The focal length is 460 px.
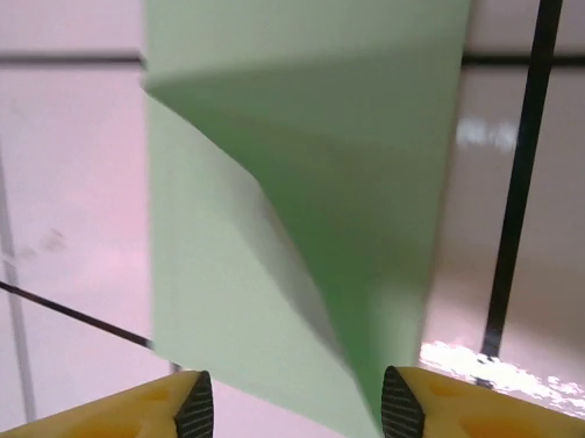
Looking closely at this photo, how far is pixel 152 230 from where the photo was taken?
0.155m

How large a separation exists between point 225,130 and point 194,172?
1.8cm

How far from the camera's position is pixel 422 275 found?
4.45 inches

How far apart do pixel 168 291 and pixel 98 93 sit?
0.233ft

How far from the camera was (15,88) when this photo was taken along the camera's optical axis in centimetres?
17.5

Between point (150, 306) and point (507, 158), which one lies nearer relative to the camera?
point (507, 158)

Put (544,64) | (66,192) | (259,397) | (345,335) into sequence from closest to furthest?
(544,64) < (345,335) < (259,397) < (66,192)

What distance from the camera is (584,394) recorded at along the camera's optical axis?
0.101 metres

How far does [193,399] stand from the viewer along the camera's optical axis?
7.8cm

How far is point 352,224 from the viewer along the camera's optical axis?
0.119m

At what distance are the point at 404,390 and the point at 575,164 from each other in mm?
57

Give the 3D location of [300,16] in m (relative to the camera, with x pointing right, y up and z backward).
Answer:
(0.002, 0.050, -0.114)

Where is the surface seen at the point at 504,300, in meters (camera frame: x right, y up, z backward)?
(0.049, -0.019, -0.105)

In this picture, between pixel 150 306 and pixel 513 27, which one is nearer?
pixel 513 27

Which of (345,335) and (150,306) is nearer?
(345,335)

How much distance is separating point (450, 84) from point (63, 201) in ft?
0.479

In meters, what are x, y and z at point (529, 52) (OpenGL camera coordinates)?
(0.048, 0.033, -0.092)

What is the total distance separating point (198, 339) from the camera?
0.156m

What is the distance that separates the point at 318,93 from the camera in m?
0.116

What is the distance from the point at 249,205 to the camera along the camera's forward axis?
0.134m

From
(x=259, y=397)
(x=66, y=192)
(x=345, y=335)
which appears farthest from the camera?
(x=66, y=192)

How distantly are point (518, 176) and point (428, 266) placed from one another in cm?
2.9

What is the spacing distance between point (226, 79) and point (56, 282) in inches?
4.76
